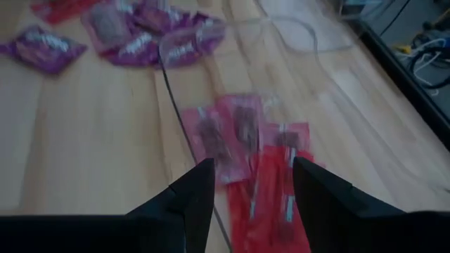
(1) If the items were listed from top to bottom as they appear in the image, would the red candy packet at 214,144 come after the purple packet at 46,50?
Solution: Yes
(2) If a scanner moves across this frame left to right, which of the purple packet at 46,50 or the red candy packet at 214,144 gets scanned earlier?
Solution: The purple packet
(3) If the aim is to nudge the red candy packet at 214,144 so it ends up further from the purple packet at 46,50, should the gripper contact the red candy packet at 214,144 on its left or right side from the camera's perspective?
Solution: Left
